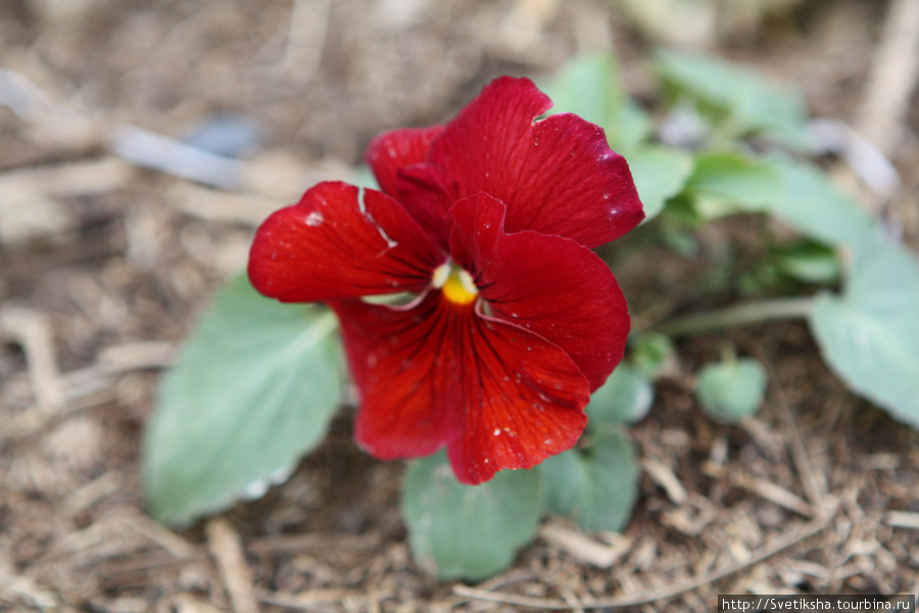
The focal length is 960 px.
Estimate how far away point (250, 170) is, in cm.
22.8
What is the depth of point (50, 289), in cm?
20.8
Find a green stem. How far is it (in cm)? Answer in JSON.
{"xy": [736, 316], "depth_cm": 17.7}
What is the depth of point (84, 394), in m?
0.187
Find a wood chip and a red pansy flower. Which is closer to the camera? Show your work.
Wood chip: at (584, 546), depth ≈ 15.7 cm
Red pansy flower: at (467, 280), depth ≈ 13.3 cm
Comparison: 13.3 < 15.7
Closer to the camera: red pansy flower
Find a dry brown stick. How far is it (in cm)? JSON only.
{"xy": [799, 451], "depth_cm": 17.0}
